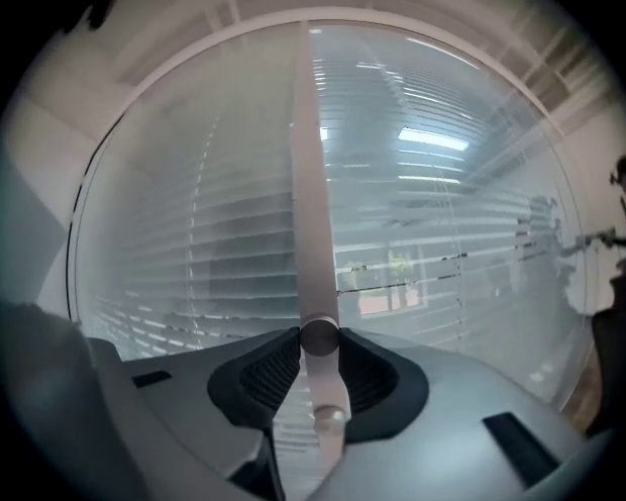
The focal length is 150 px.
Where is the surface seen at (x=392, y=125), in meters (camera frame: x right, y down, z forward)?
(0.116, -0.186, 0.173)

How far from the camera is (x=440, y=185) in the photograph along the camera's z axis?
0.538ft

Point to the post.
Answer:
[312, 176]

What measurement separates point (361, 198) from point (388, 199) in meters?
0.033

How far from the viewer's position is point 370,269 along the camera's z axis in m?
0.164

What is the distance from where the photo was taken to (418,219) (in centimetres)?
16.4

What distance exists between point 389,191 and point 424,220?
0.192ft

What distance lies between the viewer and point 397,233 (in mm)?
165

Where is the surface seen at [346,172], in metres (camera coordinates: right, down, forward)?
(0.041, -0.096, 0.173)

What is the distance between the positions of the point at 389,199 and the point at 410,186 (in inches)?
1.52

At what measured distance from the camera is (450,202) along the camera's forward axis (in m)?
0.161

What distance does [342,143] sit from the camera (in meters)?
0.175

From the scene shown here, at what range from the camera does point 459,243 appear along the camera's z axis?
0.517 ft

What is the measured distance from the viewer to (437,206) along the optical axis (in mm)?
163

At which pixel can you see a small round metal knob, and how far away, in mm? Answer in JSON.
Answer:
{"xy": [320, 335], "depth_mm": 102}

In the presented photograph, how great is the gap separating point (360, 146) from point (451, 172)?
14.4 cm
